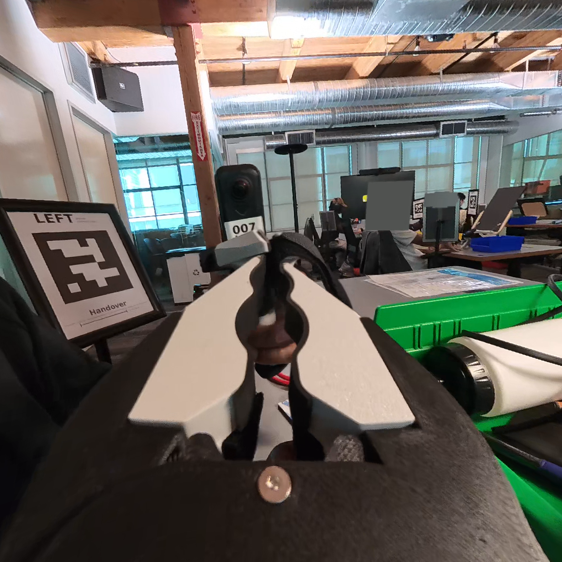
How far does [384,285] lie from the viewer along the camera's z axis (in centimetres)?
77.0

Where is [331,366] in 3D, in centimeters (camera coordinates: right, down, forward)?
(1.4, 2.4, 7.9)

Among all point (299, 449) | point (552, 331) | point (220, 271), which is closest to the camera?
point (299, 449)

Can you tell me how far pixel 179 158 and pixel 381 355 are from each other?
549.3cm

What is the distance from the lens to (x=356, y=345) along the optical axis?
0.281ft

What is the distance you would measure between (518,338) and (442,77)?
5.65 meters

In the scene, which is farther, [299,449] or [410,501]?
[299,449]

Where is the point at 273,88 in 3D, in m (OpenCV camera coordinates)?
(-0.112, -2.761, 4.206)

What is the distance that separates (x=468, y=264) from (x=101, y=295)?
2.67 metres

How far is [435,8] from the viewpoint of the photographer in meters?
2.31

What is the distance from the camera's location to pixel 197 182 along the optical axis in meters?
2.93

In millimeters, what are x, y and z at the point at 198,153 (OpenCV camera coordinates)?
(-842, -1276, 2904)

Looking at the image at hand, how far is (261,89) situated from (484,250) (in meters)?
3.65

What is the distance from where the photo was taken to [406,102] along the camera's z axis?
482.3cm

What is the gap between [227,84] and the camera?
4.54 m

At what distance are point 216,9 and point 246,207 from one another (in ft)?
11.14

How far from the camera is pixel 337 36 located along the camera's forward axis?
8.498 ft

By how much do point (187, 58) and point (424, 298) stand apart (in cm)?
321.1

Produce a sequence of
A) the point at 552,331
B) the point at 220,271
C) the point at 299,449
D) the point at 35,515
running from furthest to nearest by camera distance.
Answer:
the point at 552,331
the point at 220,271
the point at 299,449
the point at 35,515

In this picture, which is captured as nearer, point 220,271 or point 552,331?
point 220,271

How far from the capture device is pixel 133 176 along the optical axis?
4.75 metres

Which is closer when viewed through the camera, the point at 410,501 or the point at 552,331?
the point at 410,501

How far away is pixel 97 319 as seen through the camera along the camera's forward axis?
1.881 ft
